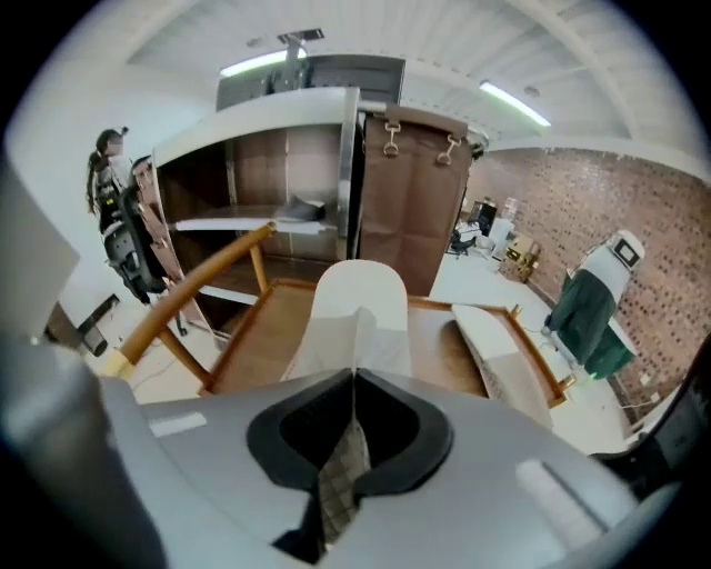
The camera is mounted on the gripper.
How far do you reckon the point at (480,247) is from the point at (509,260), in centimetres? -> 68.2 centimetres
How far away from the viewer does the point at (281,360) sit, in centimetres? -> 24.8 centimetres
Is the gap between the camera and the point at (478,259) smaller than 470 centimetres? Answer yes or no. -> yes
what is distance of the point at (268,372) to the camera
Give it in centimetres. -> 22.7 centimetres
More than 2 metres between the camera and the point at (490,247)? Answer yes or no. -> yes
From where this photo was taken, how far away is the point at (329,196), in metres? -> 0.733 metres
